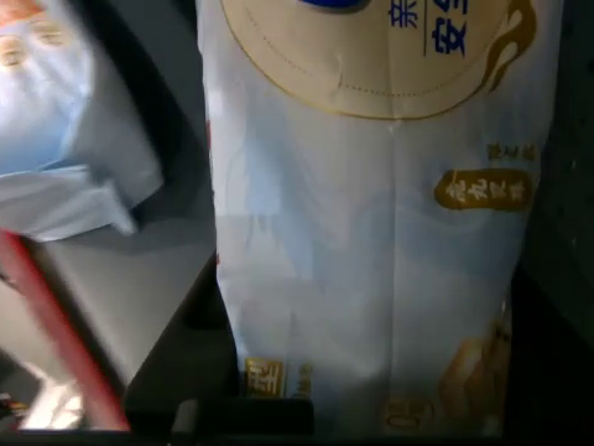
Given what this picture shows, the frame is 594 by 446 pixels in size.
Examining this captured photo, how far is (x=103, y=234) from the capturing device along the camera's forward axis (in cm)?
22.3

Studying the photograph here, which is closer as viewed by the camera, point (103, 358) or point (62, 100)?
point (62, 100)

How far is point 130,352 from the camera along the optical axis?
21.0cm

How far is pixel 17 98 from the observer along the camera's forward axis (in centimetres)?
12.3

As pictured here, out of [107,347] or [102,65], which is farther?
[107,347]

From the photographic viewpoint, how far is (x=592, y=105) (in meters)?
0.22

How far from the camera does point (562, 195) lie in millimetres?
256

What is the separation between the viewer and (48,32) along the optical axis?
137 millimetres

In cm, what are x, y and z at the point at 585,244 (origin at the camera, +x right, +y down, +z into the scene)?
(19.1, 1.4, 25.8)

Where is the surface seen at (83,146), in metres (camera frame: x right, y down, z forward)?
(-0.073, -0.026, 0.144)

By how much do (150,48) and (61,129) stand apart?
13.8cm

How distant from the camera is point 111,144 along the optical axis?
0.544 ft

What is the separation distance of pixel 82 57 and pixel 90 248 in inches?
4.46

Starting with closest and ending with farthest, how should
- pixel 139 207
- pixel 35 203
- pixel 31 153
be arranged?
pixel 31 153 → pixel 35 203 → pixel 139 207

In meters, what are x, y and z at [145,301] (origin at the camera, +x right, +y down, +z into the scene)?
(-0.077, 0.040, 0.213)

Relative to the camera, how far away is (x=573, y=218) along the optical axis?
0.26 meters

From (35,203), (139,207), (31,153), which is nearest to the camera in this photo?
(31,153)

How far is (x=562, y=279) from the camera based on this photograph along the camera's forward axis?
0.892 ft

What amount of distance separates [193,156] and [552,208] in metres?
0.24

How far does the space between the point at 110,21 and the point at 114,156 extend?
0.12 meters

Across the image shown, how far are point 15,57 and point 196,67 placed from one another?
5.06 inches

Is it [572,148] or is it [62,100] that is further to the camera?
[572,148]

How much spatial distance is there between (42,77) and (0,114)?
1.8 centimetres
